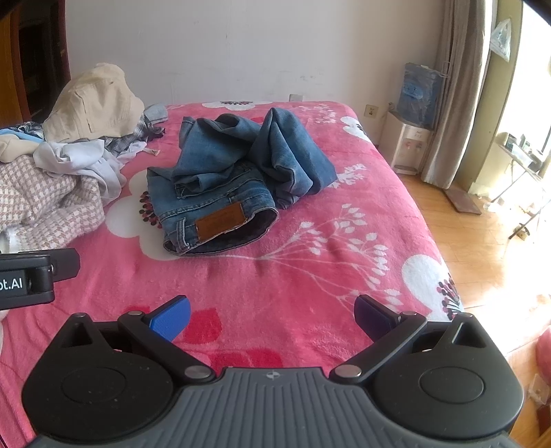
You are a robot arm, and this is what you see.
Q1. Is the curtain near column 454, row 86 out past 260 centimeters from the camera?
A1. No

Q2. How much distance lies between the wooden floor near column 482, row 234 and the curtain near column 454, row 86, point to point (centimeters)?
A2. About 92.8 centimeters

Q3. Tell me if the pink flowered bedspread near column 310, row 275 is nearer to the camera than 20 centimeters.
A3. No

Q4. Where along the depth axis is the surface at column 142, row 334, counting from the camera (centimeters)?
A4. About 7.0 centimeters

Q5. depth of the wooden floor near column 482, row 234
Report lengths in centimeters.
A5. About 116.7 centimeters

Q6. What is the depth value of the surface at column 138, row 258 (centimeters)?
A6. About 33.3 centimeters

